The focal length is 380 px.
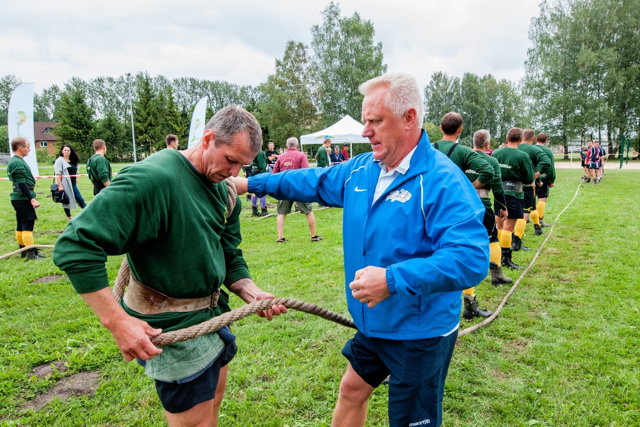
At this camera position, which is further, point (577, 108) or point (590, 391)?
point (577, 108)

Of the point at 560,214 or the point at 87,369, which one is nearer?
the point at 87,369

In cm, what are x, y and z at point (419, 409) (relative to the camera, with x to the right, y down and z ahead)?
(48, 96, 186)

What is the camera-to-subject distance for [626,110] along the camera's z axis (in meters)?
31.5

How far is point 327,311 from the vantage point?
2.51 metres

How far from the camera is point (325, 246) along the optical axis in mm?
7398

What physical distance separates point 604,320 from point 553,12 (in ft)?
124

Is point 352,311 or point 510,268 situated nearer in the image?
point 352,311

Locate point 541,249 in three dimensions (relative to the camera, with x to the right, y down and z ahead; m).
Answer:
(4.10, 0.66, 7.04)

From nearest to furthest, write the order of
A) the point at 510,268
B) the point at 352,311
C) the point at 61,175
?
1. the point at 352,311
2. the point at 510,268
3. the point at 61,175

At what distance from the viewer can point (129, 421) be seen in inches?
108

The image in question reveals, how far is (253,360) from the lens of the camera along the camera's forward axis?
3506 mm

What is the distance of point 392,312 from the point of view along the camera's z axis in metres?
1.86

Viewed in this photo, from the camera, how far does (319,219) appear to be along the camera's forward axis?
1020 centimetres

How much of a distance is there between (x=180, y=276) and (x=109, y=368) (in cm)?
233

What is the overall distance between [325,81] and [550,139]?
22.9 meters

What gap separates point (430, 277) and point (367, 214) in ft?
1.68

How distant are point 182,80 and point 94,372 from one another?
8079 cm

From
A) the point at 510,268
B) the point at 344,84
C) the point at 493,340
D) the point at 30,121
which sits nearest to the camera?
the point at 493,340

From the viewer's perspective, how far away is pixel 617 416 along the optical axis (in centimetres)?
272

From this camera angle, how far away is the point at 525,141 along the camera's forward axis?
8.48 metres

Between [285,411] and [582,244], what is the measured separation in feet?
22.7

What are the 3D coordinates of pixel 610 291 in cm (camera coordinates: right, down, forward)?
(380, 102, 497)
